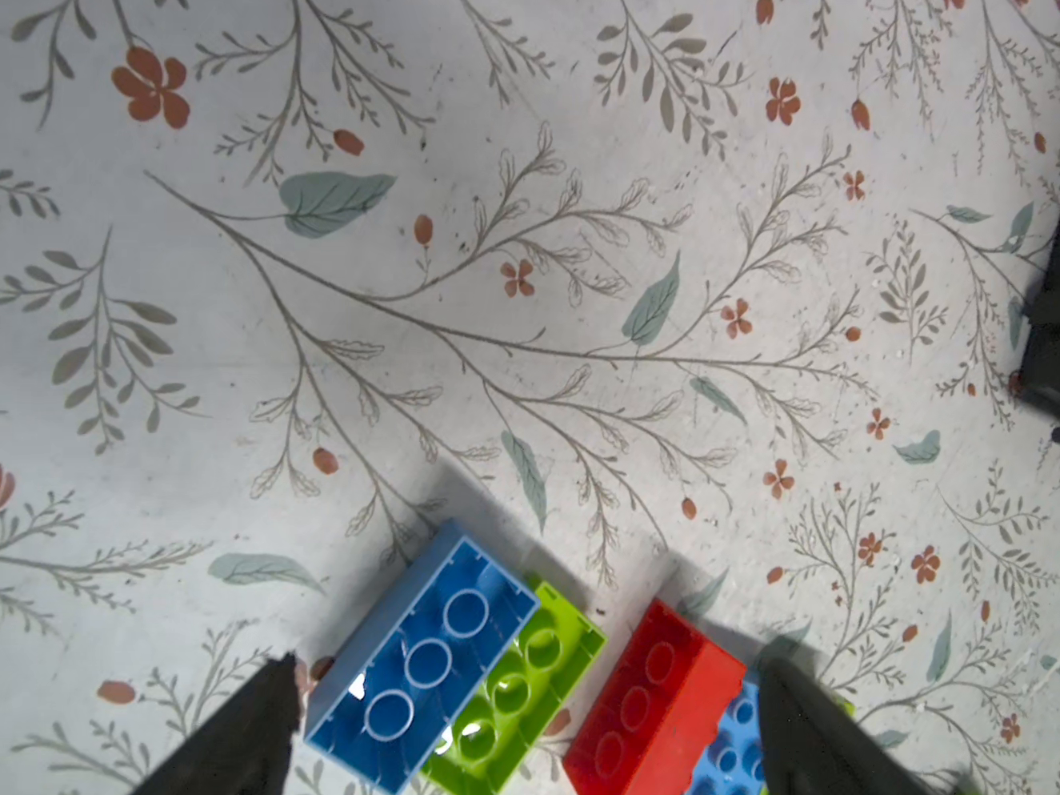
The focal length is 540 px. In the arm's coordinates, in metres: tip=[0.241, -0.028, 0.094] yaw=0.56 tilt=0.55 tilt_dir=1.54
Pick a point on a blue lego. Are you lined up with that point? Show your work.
Blue lego: pixel (425, 648)
Where the gripper would land: (453, 566)
Error right in the picture: about -0.008 m
Error up in the picture: about -0.022 m
Picture right, in the arm's axes = (cos(yaw), sin(yaw)) = (cos(0.56), sin(0.56)) = (0.847, 0.531)
Picture up, in the arm's axes = (-sin(yaw), cos(yaw)) = (-0.531, 0.847)
Move = error right * picture right + error up * picture up = -0.008 * (0.847, 0.531) + (-0.022) * (-0.531, 0.847) = (0.005, -0.023) m
Target = tip + move = (0.241, -0.028) + (0.005, -0.023) = (0.246, -0.051) m
Length of the move = sqrt(0.005^2 + (-0.023)^2) = 0.024 m
Lined up (within 0.02 m)? 0.024 >= 0.02, so no
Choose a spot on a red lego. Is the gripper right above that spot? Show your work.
Red lego: pixel (649, 728)
Where the gripper would land: (453, 566)
Error right in the picture: about 0.060 m
Error up in the picture: about -0.052 m
Picture right, in the arm's axes = (cos(yaw), sin(yaw)) = (cos(0.56), sin(0.56)) = (0.847, 0.531)
Picture up, in the arm's axes = (-sin(yaw), cos(yaw)) = (-0.531, 0.847)
Move = error right * picture right + error up * picture up = 0.060 * (0.847, 0.531) + (-0.052) * (-0.531, 0.847) = (0.078, -0.012) m
Target = tip + move = (0.241, -0.028) + (0.078, -0.012) = (0.319, -0.040) m
Length of the move = sqrt(0.078^2 + (-0.012)^2) = 0.079 m
Lined up (within 0.02 m)? 0.079 >= 0.02, so no
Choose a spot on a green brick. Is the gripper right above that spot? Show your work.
Green brick: pixel (510, 711)
Where the gripper would land: (453, 566)
Error right in the picture: about 0.020 m
Error up in the picture: about -0.048 m
Picture right, in the arm's axes = (cos(yaw), sin(yaw)) = (cos(0.56), sin(0.56)) = (0.847, 0.531)
Picture up, in the arm's axes = (-sin(yaw), cos(yaw)) = (-0.531, 0.847)
Move = error right * picture right + error up * picture up = 0.020 * (0.847, 0.531) + (-0.048) * (-0.531, 0.847) = (0.042, -0.030) m
Target = tip + move = (0.241, -0.028) + (0.042, -0.030) = (0.283, -0.058) m
Length of the move = sqrt(0.042^2 + (-0.030)^2) = 0.052 m
Lined up (within 0.02 m)? 0.052 >= 0.02, so no
